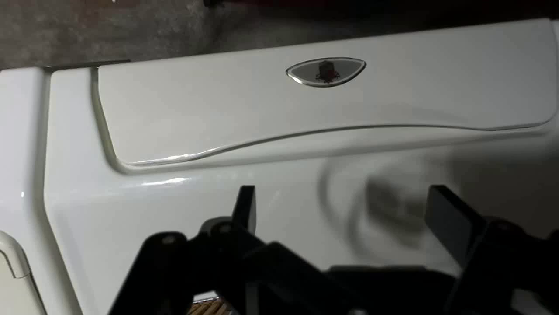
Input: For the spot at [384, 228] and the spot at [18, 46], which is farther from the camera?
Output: The spot at [18, 46]
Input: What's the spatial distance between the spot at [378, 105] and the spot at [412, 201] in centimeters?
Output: 12.1 cm
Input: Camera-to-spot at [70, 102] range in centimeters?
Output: 40.0 cm
